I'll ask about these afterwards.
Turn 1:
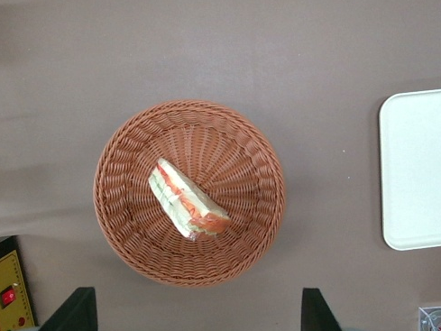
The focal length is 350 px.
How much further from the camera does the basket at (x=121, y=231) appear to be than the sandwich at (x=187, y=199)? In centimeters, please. 7.7 centimetres
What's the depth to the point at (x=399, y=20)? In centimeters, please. 55.1 centimetres
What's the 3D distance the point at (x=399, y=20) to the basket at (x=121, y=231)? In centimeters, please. 55.3 centimetres
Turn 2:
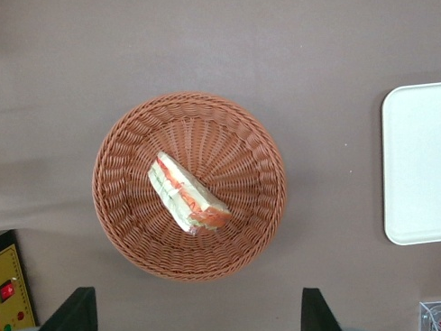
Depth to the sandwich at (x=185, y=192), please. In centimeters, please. 48.1 centimetres
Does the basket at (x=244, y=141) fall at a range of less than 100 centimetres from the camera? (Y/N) Y
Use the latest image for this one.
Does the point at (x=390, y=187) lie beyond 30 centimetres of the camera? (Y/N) Y
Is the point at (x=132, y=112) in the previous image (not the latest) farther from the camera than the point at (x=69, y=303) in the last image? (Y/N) Y
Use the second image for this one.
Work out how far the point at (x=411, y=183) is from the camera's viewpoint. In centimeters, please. 57.6 centimetres
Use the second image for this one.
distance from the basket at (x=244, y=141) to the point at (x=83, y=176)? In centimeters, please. 27.3 centimetres
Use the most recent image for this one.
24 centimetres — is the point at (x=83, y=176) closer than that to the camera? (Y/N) N
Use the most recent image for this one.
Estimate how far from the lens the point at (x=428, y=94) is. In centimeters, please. 55.5 centimetres
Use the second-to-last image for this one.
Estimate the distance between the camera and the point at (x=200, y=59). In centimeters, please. 56.3 centimetres
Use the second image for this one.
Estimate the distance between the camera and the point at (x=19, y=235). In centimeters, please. 60.3 centimetres
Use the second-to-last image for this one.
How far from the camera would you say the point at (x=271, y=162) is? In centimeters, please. 52.6 centimetres
